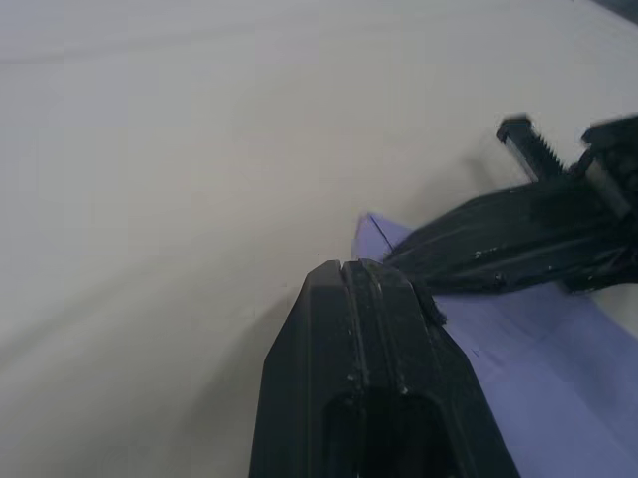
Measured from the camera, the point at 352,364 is 0.06 m away.
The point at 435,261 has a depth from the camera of 0.12 m.
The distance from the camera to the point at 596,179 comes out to 0.13 m.
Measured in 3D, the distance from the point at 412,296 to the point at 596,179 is 0.10 m.
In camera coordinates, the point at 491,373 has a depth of 0.12 m.
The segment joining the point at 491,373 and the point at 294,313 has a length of 0.08 m.
